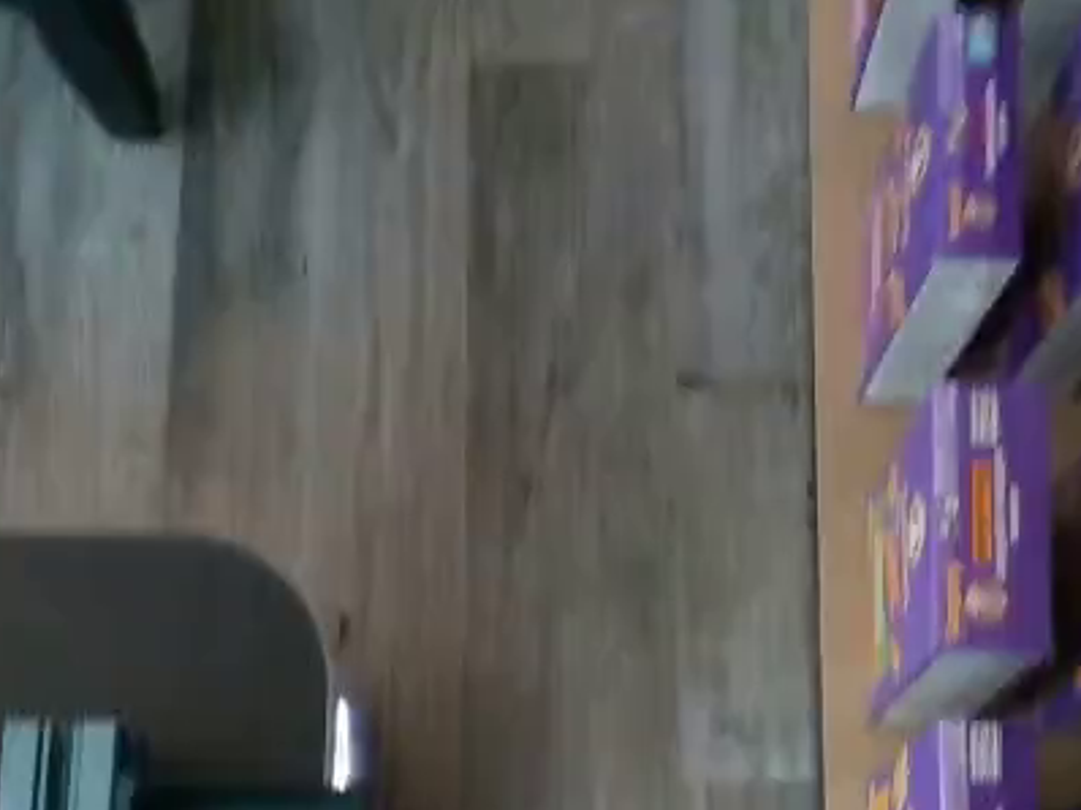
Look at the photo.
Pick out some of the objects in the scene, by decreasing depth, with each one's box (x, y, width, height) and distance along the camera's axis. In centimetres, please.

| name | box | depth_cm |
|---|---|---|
| purple box | [861, 8, 160, 394] | 84.4 |
| purple box | [869, 383, 185, 340] | 80.3 |

